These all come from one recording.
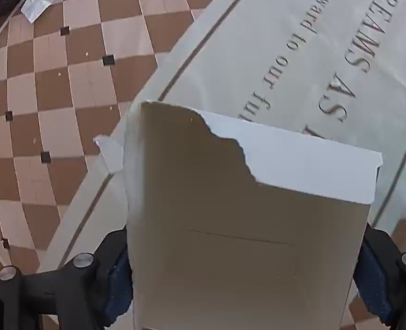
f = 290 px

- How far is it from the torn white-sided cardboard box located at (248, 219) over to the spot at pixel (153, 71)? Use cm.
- 22.2cm.
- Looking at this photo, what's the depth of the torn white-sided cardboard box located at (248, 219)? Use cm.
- 8.1cm.
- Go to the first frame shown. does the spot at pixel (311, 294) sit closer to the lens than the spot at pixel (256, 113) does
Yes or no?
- Yes.
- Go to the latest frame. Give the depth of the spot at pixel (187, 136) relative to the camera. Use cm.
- 8.3cm.
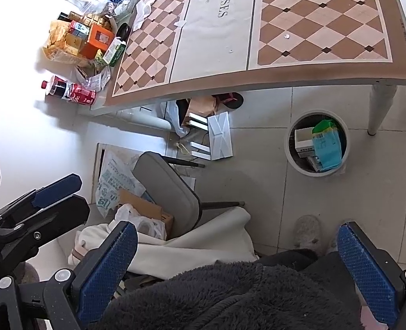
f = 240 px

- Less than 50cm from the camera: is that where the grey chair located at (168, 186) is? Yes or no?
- No.
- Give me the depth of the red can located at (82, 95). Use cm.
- 81.8cm.
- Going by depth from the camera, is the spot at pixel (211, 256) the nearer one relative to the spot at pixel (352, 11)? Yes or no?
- No.
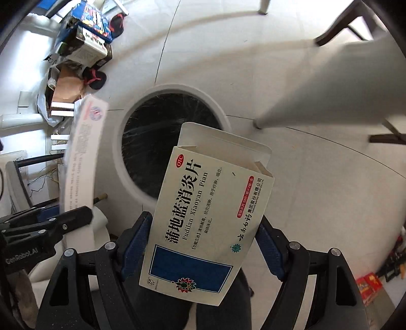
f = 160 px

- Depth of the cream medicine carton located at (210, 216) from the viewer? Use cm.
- 9.8cm.
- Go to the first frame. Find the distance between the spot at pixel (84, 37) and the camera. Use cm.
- 28.2cm.
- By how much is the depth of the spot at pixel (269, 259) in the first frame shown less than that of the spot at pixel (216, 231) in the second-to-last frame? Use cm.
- 87.9cm.
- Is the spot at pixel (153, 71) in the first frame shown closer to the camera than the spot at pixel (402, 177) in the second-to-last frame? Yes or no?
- Yes.
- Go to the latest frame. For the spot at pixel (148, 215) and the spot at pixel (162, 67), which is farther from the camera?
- The spot at pixel (162, 67).
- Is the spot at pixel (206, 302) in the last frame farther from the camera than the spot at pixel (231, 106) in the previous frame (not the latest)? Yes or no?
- No.
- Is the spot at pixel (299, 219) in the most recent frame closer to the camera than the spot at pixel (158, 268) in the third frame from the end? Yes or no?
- No.
